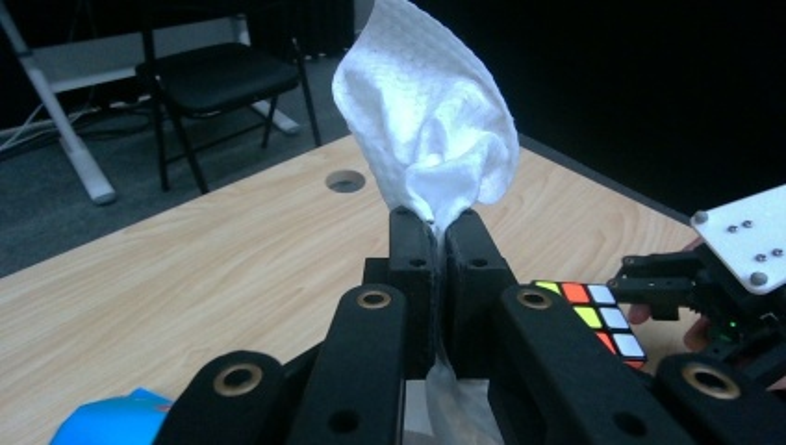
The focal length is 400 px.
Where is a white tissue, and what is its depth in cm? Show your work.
Pixel: (416, 93)
Opposite edges: (360, 143), (491, 78)
Size in the image = √((491 − 360)² + (143 − 78)²) = 146 px
Actual size ≈ 4.2 cm
Depth = focal length × actual size / size in the image = 400 × 4.2 / 146 = 11.5 cm
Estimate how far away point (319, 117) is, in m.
1.827
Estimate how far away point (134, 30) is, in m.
1.613
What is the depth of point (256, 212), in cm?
45.1
